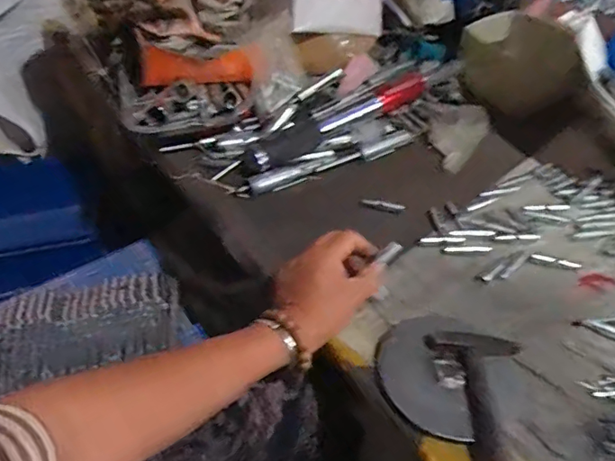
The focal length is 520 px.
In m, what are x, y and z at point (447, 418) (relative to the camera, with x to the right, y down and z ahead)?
(0.122, 0.165, 0.461)

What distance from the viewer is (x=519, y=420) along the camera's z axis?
0.46 m

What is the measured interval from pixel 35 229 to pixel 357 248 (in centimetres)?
106.2

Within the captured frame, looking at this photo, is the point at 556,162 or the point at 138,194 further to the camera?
the point at 138,194

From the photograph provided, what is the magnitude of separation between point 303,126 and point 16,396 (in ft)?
1.63

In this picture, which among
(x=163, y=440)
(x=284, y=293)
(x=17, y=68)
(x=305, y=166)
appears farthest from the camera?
(x=17, y=68)

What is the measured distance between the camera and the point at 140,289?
69.0 cm

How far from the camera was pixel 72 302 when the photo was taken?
0.68 metres

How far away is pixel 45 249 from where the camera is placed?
1036 millimetres

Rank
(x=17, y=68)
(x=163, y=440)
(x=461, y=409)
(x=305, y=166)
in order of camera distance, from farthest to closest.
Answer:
1. (x=17, y=68)
2. (x=305, y=166)
3. (x=461, y=409)
4. (x=163, y=440)

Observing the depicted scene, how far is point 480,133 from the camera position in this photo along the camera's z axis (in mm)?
790

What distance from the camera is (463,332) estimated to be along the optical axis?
0.51m

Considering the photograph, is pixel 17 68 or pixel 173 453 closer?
pixel 173 453

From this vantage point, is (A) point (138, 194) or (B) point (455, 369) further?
(A) point (138, 194)

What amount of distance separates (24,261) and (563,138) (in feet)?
3.34

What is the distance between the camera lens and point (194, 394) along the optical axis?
1.348ft

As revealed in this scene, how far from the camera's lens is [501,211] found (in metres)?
0.68

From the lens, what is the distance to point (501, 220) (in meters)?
0.66

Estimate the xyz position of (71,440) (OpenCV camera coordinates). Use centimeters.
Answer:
(-16.8, 15.0, 36.0)

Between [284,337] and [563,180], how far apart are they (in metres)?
0.47

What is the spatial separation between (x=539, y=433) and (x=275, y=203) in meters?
0.39

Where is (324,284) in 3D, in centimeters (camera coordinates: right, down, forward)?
(1.6, 5.2, 50.1)

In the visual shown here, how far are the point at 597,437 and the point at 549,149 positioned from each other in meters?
0.45
